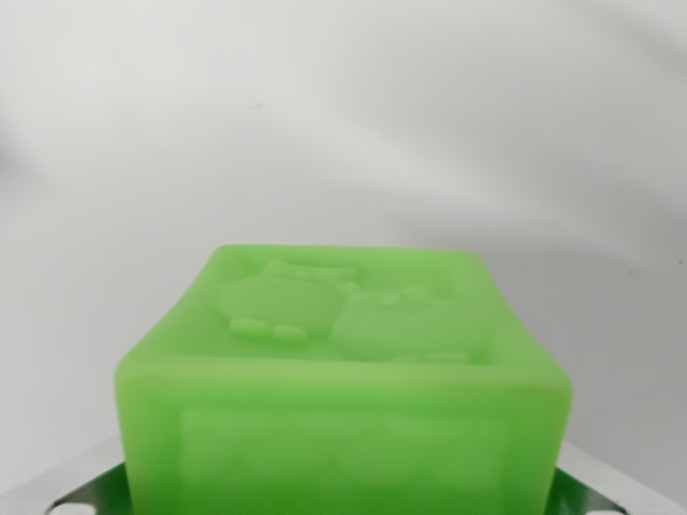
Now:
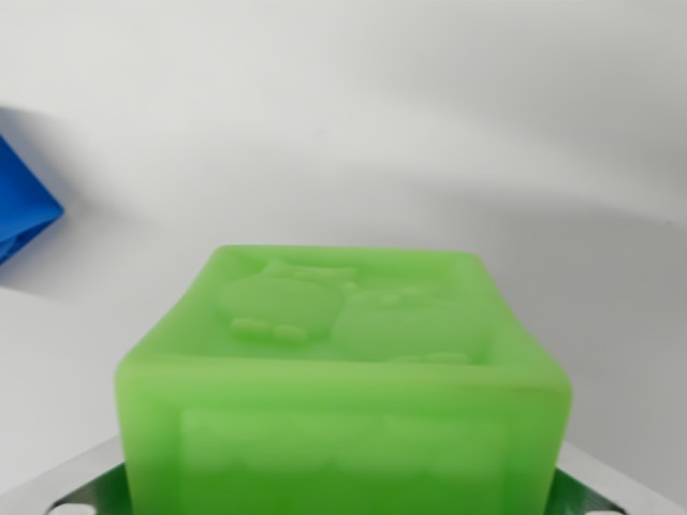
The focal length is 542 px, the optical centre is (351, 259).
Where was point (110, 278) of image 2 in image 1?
out of view
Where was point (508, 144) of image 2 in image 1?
[466, 156]
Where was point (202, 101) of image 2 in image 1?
[120, 45]
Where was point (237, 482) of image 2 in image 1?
moved
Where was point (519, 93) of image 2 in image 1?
[486, 100]
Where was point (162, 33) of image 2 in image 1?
out of view
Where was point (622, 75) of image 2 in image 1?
[603, 99]
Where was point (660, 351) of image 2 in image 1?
[599, 411]
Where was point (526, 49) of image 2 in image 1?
[501, 51]
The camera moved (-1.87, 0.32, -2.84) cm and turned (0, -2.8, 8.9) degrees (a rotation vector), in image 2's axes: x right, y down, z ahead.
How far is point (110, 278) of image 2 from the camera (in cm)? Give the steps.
In image 1: out of view, so can't triangulate
Depth by eye ≈ 23.2 cm
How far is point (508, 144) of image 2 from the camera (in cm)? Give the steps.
In image 1: (466, 156)
Lens distortion: small
Corrected for the turn = (466, 156) rotated by (0, 2.8, -8.9) degrees = (476, 136)
Disparity in x = 476 - 508 = -32 px
Pixels from centre = 476 - 351 = 125 px
Depth = (focal length · move right - pixels from centre · move ahead) / disparity = (542 · (-1.87) - 125 · (-2.84)) / (-32) = (-1013.54 - (-355)) / (-32) = -658.54 / (-32) = 20.6 cm
